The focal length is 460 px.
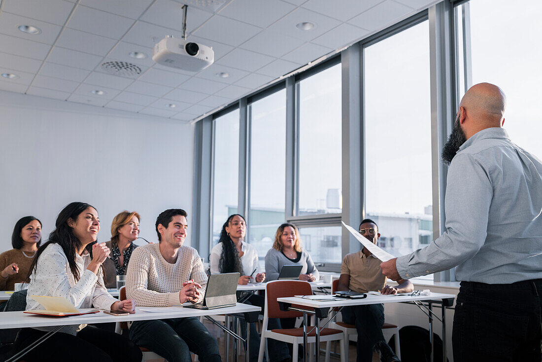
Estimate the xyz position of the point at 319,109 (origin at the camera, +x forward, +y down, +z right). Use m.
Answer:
(6.37, -0.98, 0.66)

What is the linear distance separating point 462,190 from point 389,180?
3.86 metres

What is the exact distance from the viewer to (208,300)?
8.35 ft

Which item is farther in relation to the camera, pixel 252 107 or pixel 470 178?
pixel 252 107

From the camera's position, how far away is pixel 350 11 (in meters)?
4.45

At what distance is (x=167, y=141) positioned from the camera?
336 inches

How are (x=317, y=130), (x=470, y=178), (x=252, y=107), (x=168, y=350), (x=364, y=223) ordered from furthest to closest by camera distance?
(x=252, y=107)
(x=317, y=130)
(x=364, y=223)
(x=168, y=350)
(x=470, y=178)

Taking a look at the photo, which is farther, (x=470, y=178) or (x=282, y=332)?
(x=282, y=332)

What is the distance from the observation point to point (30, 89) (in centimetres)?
689

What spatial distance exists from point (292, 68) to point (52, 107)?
13.2 feet

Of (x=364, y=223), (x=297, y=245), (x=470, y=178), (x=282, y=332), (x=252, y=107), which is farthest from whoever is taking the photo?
(x=252, y=107)

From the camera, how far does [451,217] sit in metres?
1.52

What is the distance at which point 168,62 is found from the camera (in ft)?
14.4

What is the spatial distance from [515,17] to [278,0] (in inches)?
84.3

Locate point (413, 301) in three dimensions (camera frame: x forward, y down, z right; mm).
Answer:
(3539, 913, 1082)

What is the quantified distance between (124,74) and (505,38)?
14.7ft

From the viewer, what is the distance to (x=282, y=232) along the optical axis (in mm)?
5090

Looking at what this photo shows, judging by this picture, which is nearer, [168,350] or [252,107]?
[168,350]

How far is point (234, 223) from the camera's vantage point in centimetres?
487

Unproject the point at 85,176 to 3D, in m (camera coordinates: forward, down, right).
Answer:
(7.70, -0.08, -3.07)

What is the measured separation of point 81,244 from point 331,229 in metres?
3.83

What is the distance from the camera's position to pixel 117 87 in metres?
6.73

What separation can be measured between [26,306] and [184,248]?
1057 millimetres
